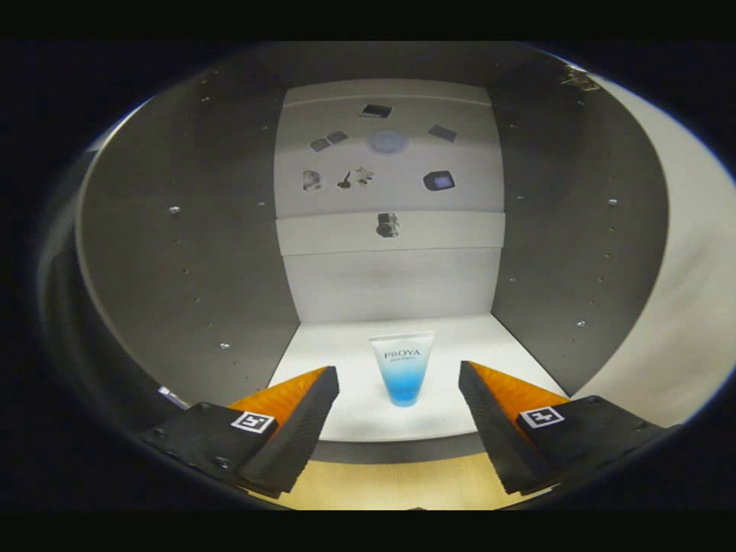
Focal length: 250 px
(1) How far back from the lens is the white cabinet floor at (360, 418)? Answer in millimeters. Just the number.
Solution: 244
(2) Find out if the surface at (239, 336) is farther than 500 millimetres from the camera
True or false?
Solution: False
(3) Please verify whether the lens is less than 770 millimetres from the surface at (287, 208). True or false?
Solution: True
(4) Depth-wise, which is further back, the surface at (432, 195) or the surface at (419, 305)?
Solution: surface at (419, 305)
(5) what depth is the surface at (287, 389) at
Answer in millimeters. Just the number.
Solution: 114
(6) What's the range from the camera to the surface at (227, 350)? Answer in millimeters. Just the number.
Solution: 235
